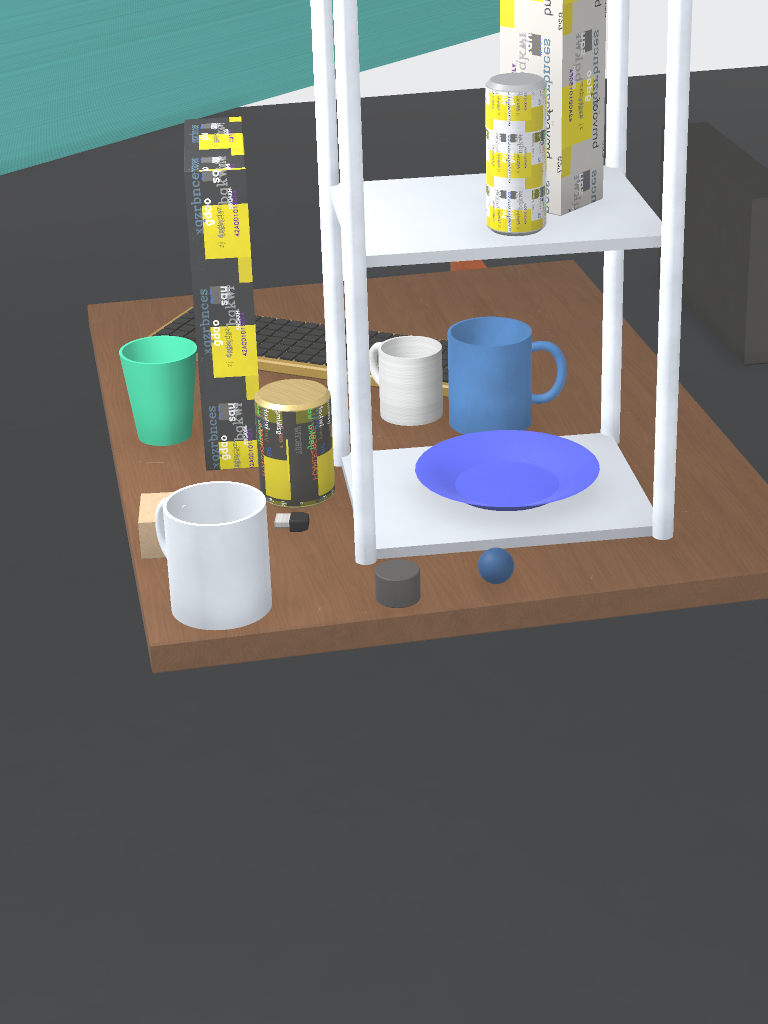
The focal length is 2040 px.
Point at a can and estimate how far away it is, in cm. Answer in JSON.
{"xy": [516, 153], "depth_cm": 175.8}
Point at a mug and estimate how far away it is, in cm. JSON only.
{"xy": [216, 555], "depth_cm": 174.3}
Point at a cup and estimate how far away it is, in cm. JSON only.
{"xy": [161, 387], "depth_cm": 209.7}
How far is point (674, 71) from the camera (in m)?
1.714
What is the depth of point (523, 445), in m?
2.050
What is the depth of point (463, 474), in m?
2.014
